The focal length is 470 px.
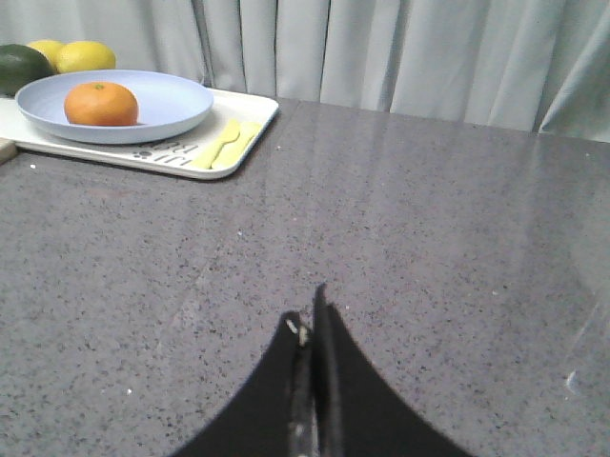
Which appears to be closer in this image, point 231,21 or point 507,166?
point 507,166

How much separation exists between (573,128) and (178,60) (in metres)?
0.62

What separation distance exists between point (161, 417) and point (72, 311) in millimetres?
106

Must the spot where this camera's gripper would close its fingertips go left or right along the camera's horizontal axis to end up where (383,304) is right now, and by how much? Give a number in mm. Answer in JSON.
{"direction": "right", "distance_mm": 57}

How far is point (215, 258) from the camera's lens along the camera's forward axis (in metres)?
0.37

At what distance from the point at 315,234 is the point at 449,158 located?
26.7 centimetres

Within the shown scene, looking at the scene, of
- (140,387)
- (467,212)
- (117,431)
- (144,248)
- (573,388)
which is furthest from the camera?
(467,212)

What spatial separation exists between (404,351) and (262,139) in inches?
14.09

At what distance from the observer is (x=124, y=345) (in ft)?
0.95

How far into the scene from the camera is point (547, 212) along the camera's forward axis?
49.4 centimetres

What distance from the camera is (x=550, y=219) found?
0.48m

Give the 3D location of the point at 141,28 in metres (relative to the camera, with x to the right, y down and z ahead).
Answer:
(-0.252, -0.298, 0.743)

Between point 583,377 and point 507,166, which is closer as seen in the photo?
point 583,377

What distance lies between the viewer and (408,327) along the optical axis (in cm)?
32.8

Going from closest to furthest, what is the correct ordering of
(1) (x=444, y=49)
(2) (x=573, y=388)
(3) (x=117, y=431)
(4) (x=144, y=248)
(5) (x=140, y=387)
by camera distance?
1. (3) (x=117, y=431)
2. (5) (x=140, y=387)
3. (2) (x=573, y=388)
4. (4) (x=144, y=248)
5. (1) (x=444, y=49)

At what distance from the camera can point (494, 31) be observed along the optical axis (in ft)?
2.19

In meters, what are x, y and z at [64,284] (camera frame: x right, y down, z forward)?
(-0.166, 0.047, 0.331)

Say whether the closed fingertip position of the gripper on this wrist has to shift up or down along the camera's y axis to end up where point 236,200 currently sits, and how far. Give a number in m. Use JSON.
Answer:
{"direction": "up", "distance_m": 0.049}

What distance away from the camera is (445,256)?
0.41m

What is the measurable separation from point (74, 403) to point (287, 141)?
16.04 inches

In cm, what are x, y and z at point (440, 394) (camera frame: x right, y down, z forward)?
(8.3, 10.6, 28.2)

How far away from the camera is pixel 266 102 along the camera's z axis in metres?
0.68

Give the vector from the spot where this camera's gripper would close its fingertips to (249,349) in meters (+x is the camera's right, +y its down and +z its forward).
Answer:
(-0.036, 0.051, 0.180)

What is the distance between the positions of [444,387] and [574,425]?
0.07m

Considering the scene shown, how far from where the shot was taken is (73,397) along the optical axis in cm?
25.7

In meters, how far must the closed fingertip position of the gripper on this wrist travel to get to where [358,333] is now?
0.21

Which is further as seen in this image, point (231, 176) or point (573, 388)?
point (231, 176)
